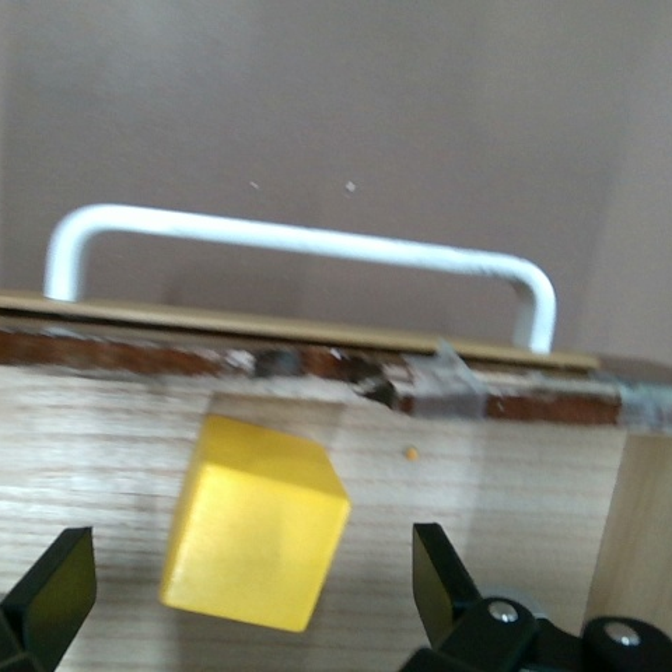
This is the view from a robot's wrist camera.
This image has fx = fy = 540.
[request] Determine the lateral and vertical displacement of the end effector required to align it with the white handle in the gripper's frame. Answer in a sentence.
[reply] It needs 96 mm right and 63 mm up.
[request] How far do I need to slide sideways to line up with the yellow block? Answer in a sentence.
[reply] It comes to 3 mm right.
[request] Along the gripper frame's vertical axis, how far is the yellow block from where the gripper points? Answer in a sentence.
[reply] Go 8 mm up.
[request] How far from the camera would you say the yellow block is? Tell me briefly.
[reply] 167 mm or so.
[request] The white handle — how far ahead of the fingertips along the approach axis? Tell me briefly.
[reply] Still 28 mm.
